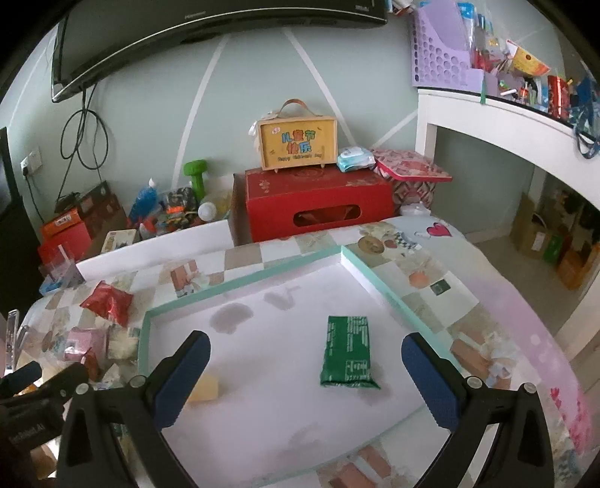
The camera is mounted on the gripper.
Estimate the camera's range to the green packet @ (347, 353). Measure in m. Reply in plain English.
The distance from the camera to the green packet @ (347, 353) is 0.197 metres.

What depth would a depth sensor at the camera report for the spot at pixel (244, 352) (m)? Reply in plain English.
Looking through the camera, the spot at pixel (244, 352) is about 0.233 metres away.

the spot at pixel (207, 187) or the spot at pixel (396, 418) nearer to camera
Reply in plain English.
Between the spot at pixel (396, 418) and the spot at pixel (207, 187), the nearer to the camera turns out to be the spot at pixel (396, 418).

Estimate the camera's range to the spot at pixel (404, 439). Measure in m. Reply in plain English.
The spot at pixel (404, 439) sits 0.147 metres from the camera.

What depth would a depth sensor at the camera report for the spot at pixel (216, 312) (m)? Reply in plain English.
Measured from the camera, the spot at pixel (216, 312) is 0.279 metres away.

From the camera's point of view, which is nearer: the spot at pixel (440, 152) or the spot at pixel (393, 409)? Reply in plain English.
Between the spot at pixel (440, 152) and the spot at pixel (393, 409), the one more in the foreground is the spot at pixel (393, 409).

